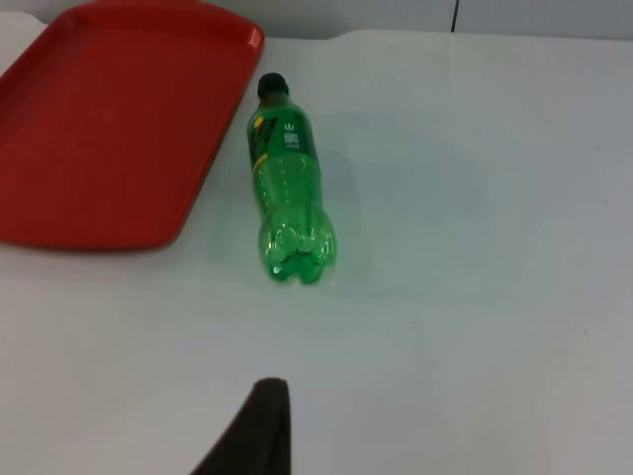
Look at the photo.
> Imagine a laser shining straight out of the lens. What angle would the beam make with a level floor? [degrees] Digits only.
48
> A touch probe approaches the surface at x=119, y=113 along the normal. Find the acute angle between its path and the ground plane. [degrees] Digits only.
90
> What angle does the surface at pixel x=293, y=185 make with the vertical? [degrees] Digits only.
82
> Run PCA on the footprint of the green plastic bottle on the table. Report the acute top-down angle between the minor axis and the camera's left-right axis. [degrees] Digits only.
9
